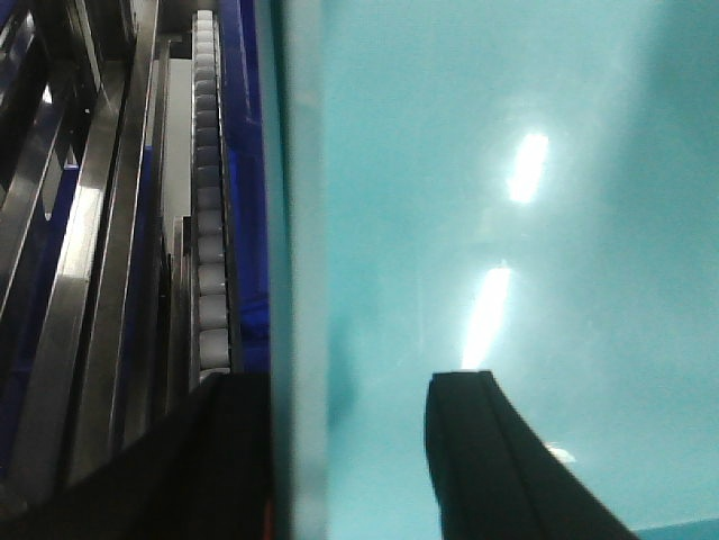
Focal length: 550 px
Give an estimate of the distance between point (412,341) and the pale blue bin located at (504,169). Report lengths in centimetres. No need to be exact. ~6 centimetres
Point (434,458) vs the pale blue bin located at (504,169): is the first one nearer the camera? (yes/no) yes
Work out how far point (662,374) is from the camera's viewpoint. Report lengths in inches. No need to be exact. ~8 inches
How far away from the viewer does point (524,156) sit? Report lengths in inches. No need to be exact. ~7 inches
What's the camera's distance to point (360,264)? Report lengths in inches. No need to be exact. ~7 inches
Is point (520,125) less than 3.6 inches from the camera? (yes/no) no
